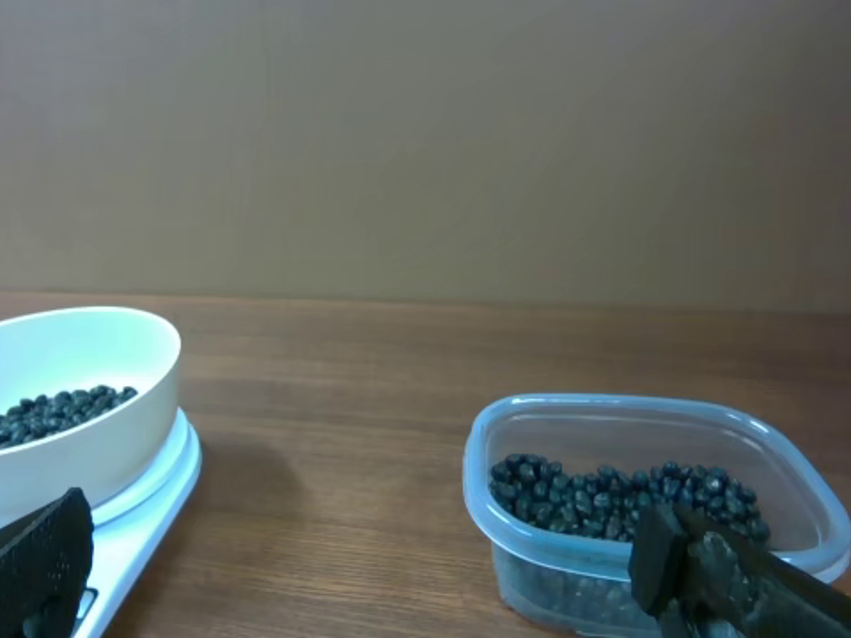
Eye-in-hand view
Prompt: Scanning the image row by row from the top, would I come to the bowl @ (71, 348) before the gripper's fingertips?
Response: Yes

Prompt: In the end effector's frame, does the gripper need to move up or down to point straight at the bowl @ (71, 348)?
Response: Down

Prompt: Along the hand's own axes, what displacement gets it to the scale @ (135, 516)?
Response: Left by 13.7 cm, down by 16.9 cm and forward by 17.8 cm

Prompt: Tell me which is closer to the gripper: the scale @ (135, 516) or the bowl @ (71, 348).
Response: The scale

